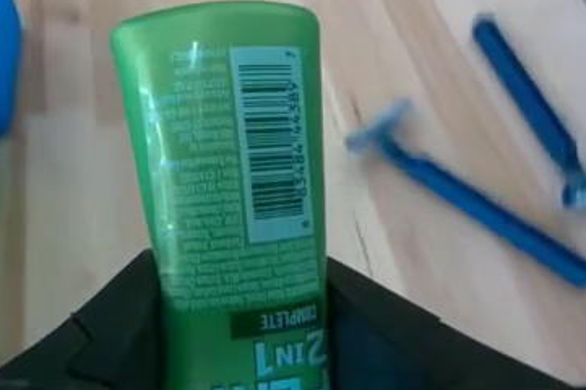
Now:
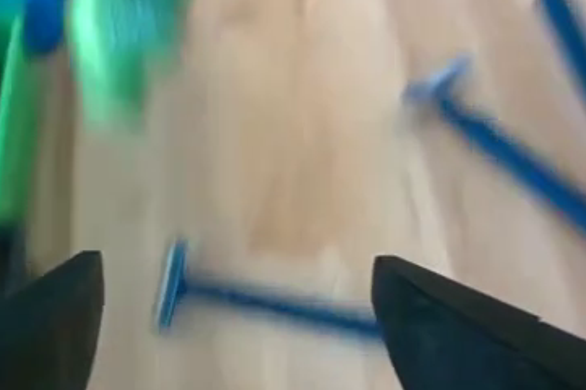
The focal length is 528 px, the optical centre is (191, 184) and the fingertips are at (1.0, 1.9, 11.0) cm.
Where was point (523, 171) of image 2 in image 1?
[477, 207]
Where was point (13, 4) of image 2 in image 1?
out of view
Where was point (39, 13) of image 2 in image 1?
out of view
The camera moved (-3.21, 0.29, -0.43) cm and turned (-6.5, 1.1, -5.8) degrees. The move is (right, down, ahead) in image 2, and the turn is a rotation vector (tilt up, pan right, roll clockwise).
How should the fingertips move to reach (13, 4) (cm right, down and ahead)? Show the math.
Same point in image 1: out of view, so can't triangulate
Depth by eye ~ 25.8 cm
Right of the camera = (x - centre x) * depth / focal length = (13 - 191) * 25.8 / 528 = -8.7 cm
Down from the camera = (y - centre y) * depth / focal length = (4 - 184) * 25.8 / 528 = -8.8 cm
Offset = (right, down, depth) - fingertips = (-8.7, -8.8, 25.8) - (1.0, 1.9, 11.0) = (-9.7, -10.7, 14.8) cm
Between the fingers? no
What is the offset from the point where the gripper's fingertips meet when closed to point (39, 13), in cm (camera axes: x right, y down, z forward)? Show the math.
Same point in image 1: out of view, so can't triangulate
Depth by eye ~ 27.1 cm
Right of the camera = (x - centre x) * depth / focal length = (39 - 191) * 27.1 / 528 = -7.8 cm
Down from the camera = (y - centre y) * depth / focal length = (13 - 184) * 27.1 / 528 = -8.8 cm
Offset = (right, down, depth) - fingertips = (-7.8, -8.8, 27.1) - (1.0, 1.9, 11.0) = (-8.8, -10.7, 16.1) cm
Between the fingers? no
